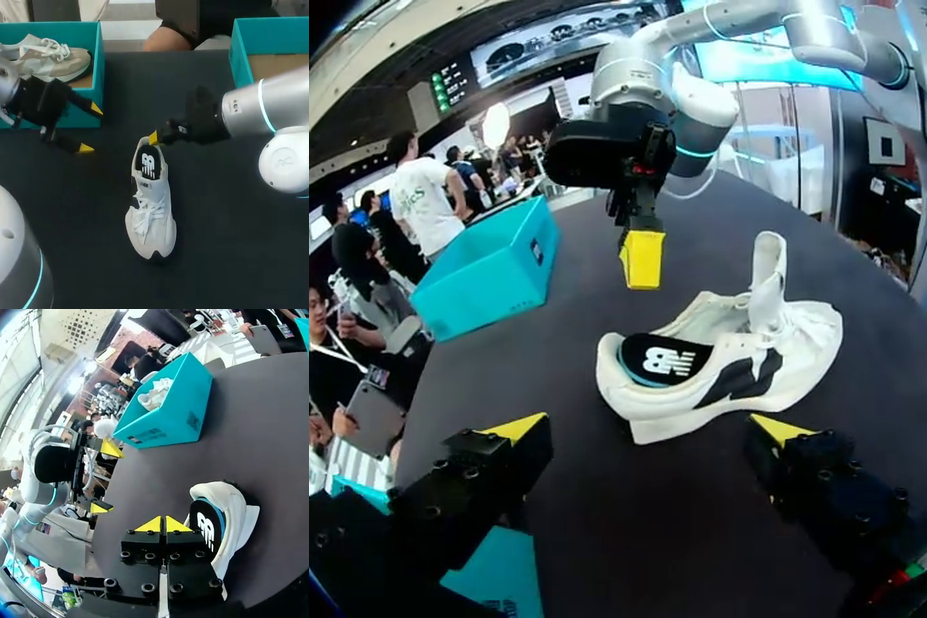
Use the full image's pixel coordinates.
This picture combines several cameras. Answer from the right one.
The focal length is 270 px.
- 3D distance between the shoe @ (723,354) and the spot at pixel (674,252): 0.36m.
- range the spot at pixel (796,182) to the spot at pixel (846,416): 2.15m.
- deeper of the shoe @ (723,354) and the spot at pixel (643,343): The spot at pixel (643,343).
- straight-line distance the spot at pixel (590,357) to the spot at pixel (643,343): 0.16m.
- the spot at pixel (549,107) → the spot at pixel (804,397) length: 5.99m.
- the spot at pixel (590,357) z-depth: 0.39m.
